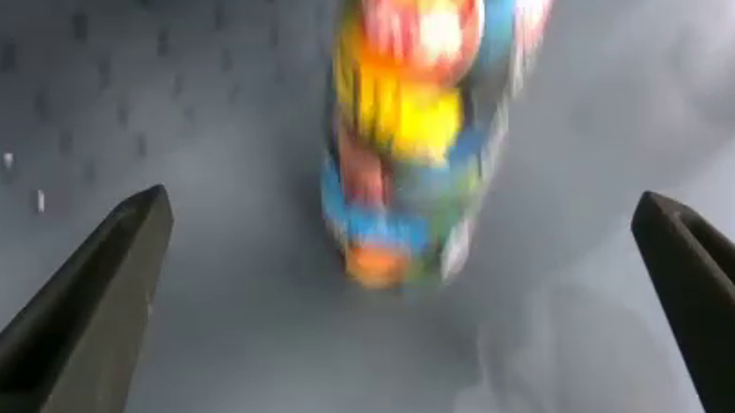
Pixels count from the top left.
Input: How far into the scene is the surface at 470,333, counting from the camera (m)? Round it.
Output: 0.26 metres
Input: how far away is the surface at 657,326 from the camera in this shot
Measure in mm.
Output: 256 millimetres
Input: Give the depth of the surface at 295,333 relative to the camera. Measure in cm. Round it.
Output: 26 centimetres
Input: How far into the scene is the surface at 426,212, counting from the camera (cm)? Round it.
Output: 20 centimetres
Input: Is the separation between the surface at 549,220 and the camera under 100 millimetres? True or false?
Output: False
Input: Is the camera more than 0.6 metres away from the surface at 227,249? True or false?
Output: False
